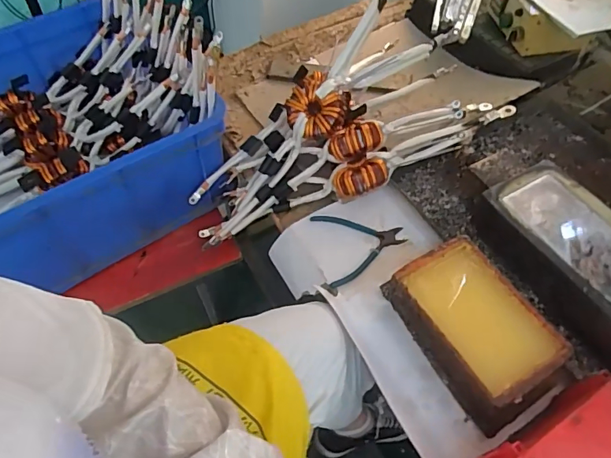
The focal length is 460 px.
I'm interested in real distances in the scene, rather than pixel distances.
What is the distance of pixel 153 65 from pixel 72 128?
0.629 ft

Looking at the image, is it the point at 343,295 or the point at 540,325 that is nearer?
the point at 540,325

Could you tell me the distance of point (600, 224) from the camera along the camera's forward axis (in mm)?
650

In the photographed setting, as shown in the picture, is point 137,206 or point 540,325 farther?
point 137,206

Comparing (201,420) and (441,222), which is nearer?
(201,420)

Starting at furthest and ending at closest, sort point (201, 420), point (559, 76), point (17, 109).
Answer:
point (559, 76)
point (17, 109)
point (201, 420)

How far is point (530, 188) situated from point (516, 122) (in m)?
0.252

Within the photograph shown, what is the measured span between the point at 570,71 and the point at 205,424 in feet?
3.329

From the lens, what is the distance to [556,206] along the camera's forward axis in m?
0.667

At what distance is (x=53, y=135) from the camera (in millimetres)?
782

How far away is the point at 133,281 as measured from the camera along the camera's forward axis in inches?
29.86

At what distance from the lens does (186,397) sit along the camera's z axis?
38.1cm

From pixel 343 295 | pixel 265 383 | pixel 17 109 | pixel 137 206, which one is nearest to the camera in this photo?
pixel 265 383

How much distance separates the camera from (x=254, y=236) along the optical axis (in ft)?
5.009

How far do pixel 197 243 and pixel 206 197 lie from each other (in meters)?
0.082

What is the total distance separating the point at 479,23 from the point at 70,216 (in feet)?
2.995

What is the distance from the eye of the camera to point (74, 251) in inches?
27.39

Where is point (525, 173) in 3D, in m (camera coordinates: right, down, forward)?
(0.334, -0.084, 0.701)

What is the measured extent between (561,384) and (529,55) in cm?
66.2

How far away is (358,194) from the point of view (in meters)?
0.752

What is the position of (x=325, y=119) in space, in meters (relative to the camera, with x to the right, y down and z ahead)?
(0.032, -0.173, 0.731)

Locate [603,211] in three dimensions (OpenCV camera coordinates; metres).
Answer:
(0.427, -0.024, 0.662)

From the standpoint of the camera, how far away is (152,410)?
1.189 ft
